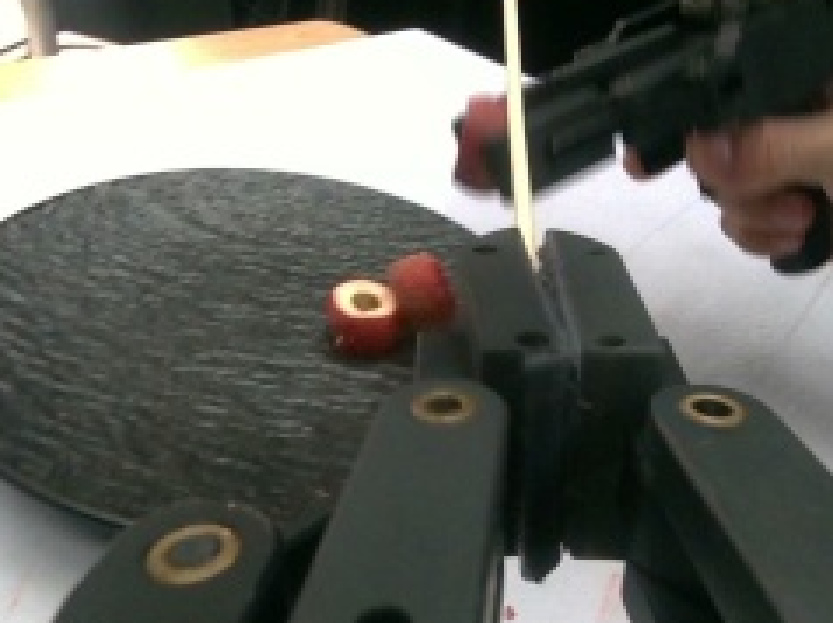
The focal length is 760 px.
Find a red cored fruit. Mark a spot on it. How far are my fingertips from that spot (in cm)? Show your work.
Where the fingertips would meet: pixel (516, 334), depth ≈ 10.8 cm
Red cored fruit: pixel (365, 327), depth ≈ 27.1 cm
Forward = object depth − fingertip depth = 27.1 − 10.8 = 16.3 cm
Right of the fingertips ≈ -4.6 cm
Down from the fingertips ≈ -1.0 cm
Total distance = √(forward² + right² + down²) = √(16.3² + (-4.6)² + (-1.0)²) = 17.0 cm
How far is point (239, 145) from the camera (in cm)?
41.3
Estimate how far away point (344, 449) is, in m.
0.236
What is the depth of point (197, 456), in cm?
21.8
